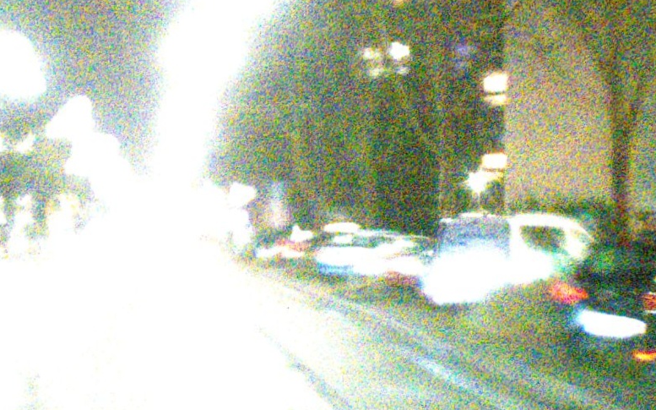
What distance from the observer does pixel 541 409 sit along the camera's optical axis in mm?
12692

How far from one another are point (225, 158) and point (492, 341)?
187 ft

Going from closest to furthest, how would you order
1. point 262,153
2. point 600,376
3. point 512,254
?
point 600,376, point 512,254, point 262,153

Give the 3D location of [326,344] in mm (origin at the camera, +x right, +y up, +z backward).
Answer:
(-28, -1784, -18313)

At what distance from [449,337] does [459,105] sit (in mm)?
15820

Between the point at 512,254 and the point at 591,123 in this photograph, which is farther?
the point at 591,123

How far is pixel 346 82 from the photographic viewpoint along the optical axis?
46508 millimetres

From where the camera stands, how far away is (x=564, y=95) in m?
54.0

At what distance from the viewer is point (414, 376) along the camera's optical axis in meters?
14.6

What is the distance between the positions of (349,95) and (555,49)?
10473 mm

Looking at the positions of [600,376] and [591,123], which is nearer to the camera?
[600,376]

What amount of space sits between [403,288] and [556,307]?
44.5ft

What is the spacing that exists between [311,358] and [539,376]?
114 inches

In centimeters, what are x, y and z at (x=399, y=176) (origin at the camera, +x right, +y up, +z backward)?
(340, 131, -6559)

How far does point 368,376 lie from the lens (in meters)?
15.0

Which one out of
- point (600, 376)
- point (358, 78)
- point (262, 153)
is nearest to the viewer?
point (600, 376)

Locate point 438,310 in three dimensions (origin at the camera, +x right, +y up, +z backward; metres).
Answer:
(1.94, -1.79, -24.43)

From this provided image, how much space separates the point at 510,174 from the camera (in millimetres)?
54599

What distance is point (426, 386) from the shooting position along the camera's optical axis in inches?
553

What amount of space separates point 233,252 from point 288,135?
673 centimetres

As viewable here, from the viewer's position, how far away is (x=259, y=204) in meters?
74.4

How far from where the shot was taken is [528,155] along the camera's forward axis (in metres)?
54.5
